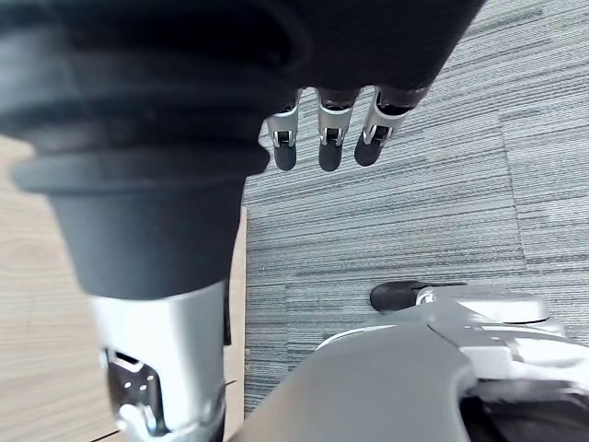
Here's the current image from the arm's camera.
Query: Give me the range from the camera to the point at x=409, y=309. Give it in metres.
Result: 0.182 metres
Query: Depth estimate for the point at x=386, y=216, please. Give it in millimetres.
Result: 597 millimetres
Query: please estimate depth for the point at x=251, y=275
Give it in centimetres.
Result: 71.7 centimetres
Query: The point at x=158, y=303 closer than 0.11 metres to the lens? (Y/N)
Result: Y
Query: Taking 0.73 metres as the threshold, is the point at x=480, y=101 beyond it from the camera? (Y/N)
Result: N
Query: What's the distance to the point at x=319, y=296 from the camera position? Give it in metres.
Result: 0.627 metres
